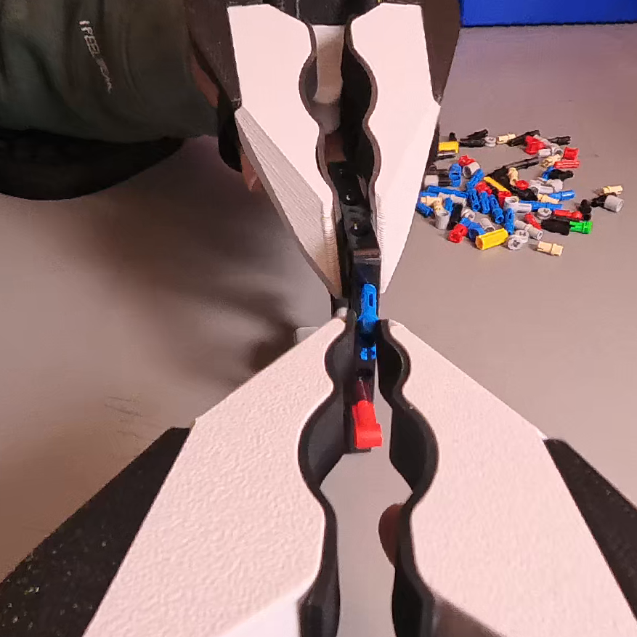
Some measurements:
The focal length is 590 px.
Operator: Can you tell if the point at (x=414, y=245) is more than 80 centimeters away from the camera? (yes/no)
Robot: No.
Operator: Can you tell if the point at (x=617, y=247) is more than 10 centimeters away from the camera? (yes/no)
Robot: Yes.
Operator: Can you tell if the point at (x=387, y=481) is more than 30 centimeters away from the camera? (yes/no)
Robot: No.
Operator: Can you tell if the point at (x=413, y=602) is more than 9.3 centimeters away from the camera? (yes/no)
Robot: No.
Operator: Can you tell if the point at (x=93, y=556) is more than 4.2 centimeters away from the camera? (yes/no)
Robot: Yes.
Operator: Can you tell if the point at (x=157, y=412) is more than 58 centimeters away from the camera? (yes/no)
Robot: No.
